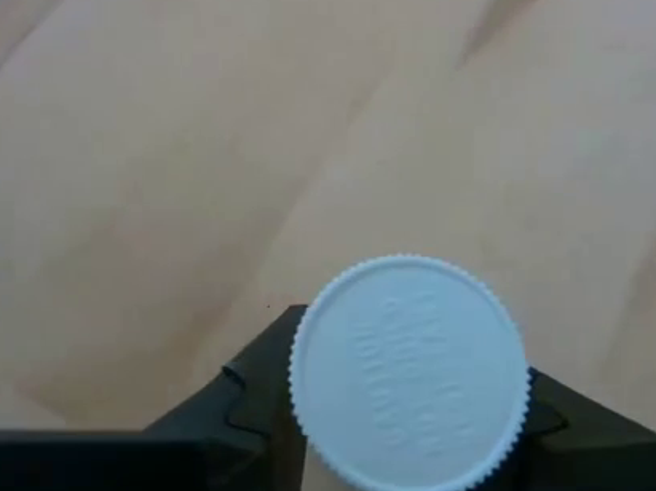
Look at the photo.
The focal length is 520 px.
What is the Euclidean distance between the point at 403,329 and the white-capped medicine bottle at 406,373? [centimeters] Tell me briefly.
It comes to 0.5 cm.

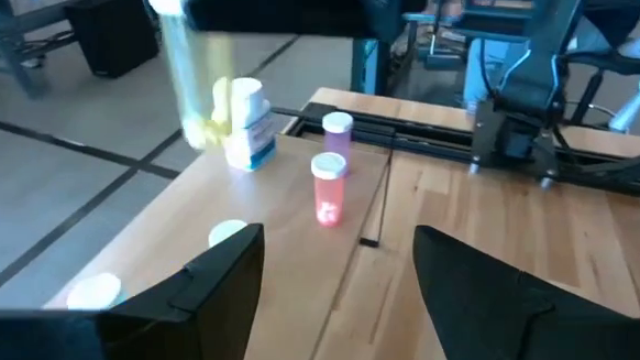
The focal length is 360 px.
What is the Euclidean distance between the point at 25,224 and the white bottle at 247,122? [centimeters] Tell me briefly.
It comes to 187.1 cm.

